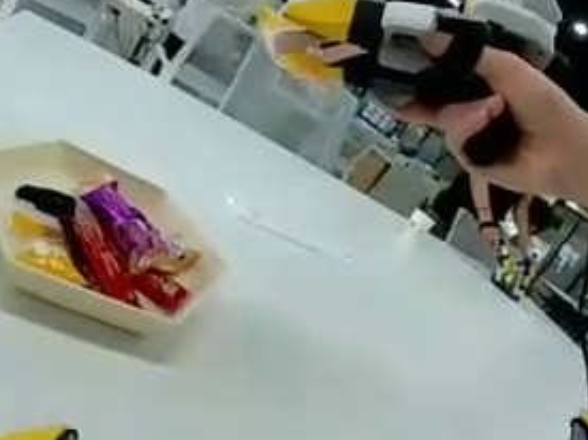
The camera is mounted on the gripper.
Operator: Find the depth of the white table at column 306, row 379. I need it in centimetres.
Robot: Around 37.0 cm.
Operator: Estimate the camera's range to the cream tray at column 11, row 159. I need it in centimetres.
Robot: Around 31.2 cm.
Operator: Would you say the yellow snack packet at column 289, row 54 is behind point column 398, row 302, depth-wise, from the camera's view?
Robot: No.
